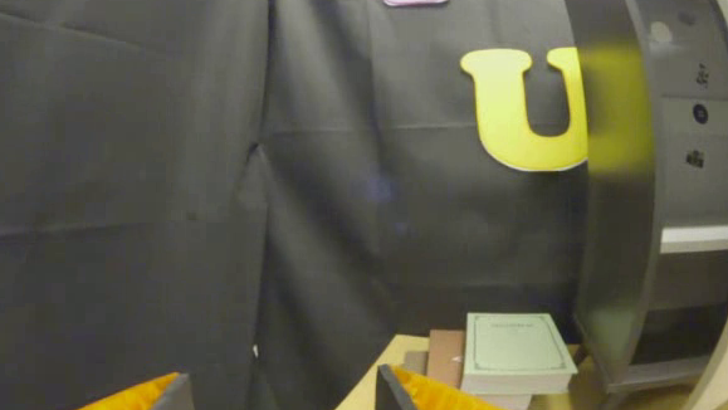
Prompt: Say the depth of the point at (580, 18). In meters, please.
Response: 0.594 meters

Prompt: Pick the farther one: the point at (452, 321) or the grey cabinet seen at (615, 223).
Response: the point at (452, 321)

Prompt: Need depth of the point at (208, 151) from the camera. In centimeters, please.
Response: 86.1 centimeters

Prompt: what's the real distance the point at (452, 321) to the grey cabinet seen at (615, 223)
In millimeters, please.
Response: 538 millimeters

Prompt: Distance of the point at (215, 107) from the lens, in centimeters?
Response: 88.4 centimeters

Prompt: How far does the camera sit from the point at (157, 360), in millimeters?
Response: 701 millimeters

